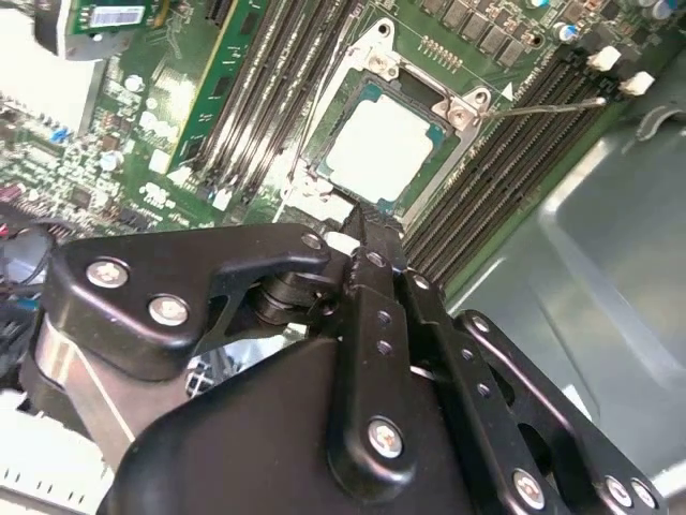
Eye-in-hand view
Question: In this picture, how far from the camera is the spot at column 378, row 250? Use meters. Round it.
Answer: approximately 0.13 m

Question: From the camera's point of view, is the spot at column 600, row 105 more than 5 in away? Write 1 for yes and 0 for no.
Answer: 1

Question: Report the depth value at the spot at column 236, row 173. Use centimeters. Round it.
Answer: approximately 23 cm

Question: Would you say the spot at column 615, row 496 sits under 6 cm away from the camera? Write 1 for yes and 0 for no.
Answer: 0

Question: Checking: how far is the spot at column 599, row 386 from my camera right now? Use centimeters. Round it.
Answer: approximately 15 cm

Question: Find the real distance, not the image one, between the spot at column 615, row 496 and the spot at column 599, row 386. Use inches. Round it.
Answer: approximately 3 in

